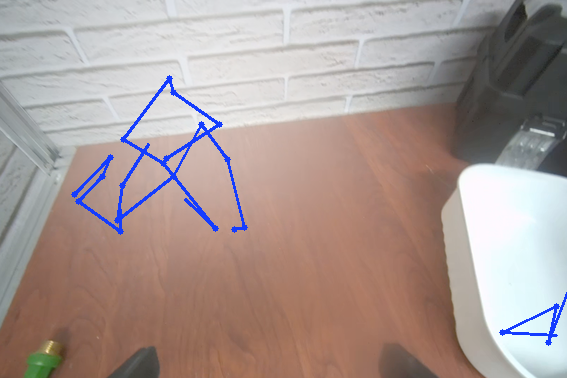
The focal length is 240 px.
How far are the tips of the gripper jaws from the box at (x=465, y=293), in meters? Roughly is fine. 0.26 m
